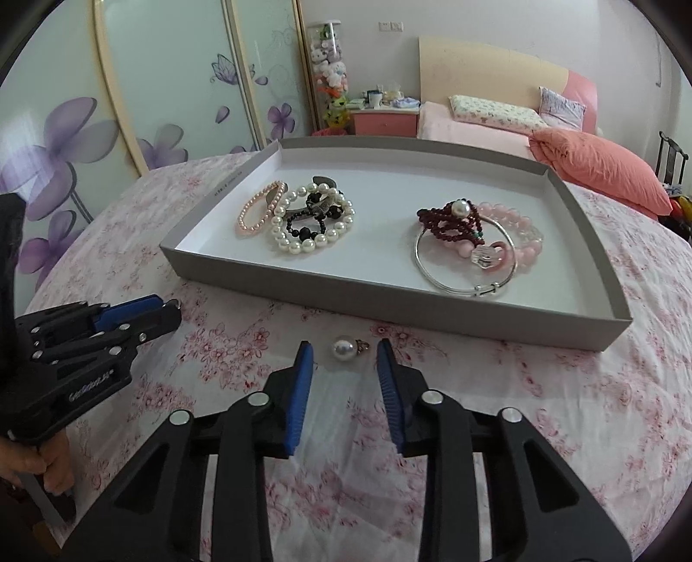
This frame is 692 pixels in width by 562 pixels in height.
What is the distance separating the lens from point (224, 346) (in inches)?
5.77

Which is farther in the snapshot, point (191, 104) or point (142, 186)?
point (191, 104)

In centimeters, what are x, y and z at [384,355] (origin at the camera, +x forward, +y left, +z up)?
(10.6, -1.6, -3.0)

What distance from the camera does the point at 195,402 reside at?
0.402 ft

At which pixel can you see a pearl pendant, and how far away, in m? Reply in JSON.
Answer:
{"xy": [345, 348], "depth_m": 0.132}

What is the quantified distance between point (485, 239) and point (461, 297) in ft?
0.323

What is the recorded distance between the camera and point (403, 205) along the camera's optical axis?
0.721 feet

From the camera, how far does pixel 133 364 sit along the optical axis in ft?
0.458

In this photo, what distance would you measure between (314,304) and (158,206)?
311 millimetres

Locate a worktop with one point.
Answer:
[562,411]

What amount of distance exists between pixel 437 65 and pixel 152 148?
1.833 metres

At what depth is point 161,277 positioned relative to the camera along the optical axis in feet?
0.644

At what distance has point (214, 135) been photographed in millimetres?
1047

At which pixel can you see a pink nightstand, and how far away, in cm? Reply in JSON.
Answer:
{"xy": [385, 119], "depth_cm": 155.8}

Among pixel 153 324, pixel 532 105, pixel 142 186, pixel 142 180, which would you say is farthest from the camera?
pixel 532 105

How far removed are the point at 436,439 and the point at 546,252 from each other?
184 millimetres

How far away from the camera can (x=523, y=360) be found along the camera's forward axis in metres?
0.119

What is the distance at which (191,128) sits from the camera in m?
0.901

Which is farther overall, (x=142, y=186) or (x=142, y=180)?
(x=142, y=180)

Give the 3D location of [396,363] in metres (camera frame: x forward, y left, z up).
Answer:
(0.098, -0.019, -0.032)
